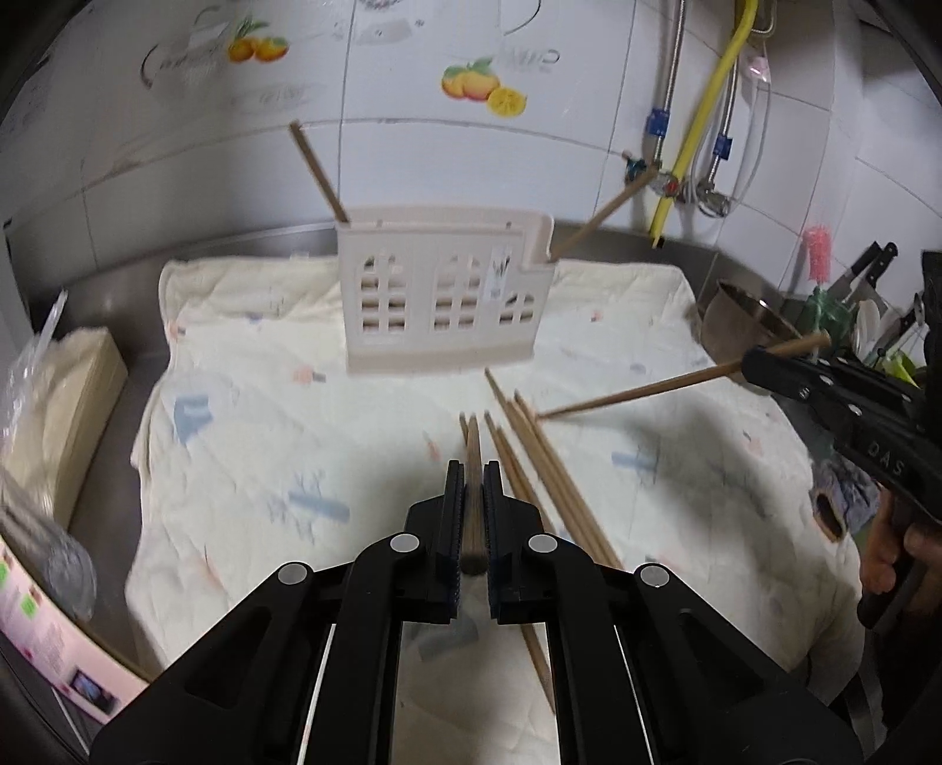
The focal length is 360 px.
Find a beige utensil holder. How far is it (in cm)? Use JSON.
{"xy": [445, 298], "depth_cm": 29.4}
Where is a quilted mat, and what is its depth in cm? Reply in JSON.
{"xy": [236, 448], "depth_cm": 23.8}
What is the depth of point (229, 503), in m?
0.20
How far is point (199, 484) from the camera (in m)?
0.21
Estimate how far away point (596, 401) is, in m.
0.31
